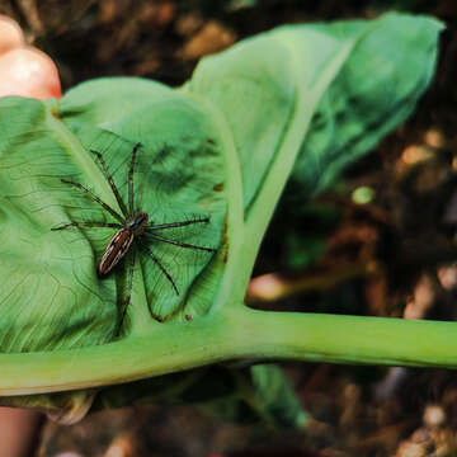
### What is the true 3D distance from the spider near (130, 230) to pixel (178, 160), in millimeters?
26 millimeters

### Tell me whether pixel (224, 113) is closer to the camera than the spider.
no

### Give an estimate of the distance between pixel (224, 113) and pixel (450, 362). I need it in millimeters.
80 millimeters

### Tell me the distance between the camera and pixel (450, 362). I need it in millimeters.
149 millimeters

### Are the camera and pixel (178, 160) less than 100 millimeters apart?
no

### Is pixel (137, 366) more than 200 millimeters from where the picture was taken?
no

